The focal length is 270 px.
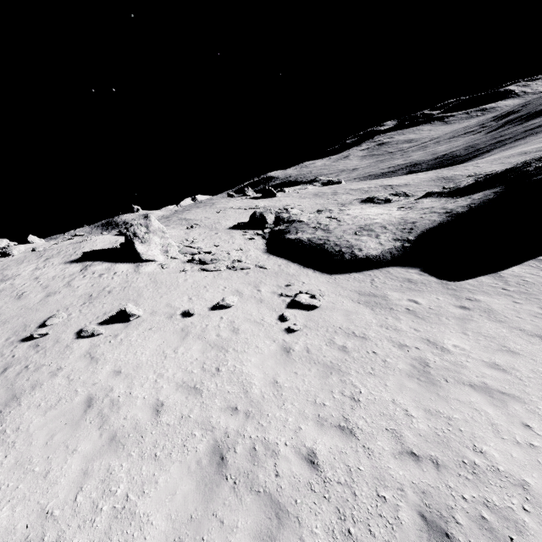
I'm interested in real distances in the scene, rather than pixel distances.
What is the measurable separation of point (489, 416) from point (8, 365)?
14.4 meters

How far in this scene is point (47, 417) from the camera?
23.6ft

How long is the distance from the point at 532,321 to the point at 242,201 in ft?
182

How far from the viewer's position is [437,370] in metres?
7.81

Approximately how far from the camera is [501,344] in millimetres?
8570

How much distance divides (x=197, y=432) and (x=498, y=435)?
6.61m

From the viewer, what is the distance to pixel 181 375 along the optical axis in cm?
851

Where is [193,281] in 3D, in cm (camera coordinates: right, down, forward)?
(-459, 63, 1605)

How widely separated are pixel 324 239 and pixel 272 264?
4.70 m

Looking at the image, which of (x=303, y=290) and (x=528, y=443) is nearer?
(x=528, y=443)

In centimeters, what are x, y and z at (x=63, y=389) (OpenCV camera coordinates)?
(-622, 357, 814)

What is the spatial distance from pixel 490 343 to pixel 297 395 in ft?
21.4

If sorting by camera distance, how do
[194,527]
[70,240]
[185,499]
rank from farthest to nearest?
[70,240] > [185,499] > [194,527]

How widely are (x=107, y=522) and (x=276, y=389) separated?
4.41 meters

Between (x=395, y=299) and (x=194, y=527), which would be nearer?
(x=194, y=527)

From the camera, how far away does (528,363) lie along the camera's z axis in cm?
758

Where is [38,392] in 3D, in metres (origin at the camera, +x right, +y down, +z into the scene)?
(-6.95, 3.63, 8.10)

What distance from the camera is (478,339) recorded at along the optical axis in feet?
29.5

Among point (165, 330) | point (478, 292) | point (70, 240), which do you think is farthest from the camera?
point (70, 240)

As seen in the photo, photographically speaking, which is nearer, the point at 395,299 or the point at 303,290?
the point at 395,299

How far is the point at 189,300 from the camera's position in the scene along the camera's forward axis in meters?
13.8

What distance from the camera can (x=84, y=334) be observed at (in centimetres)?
1072

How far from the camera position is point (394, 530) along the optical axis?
442 centimetres
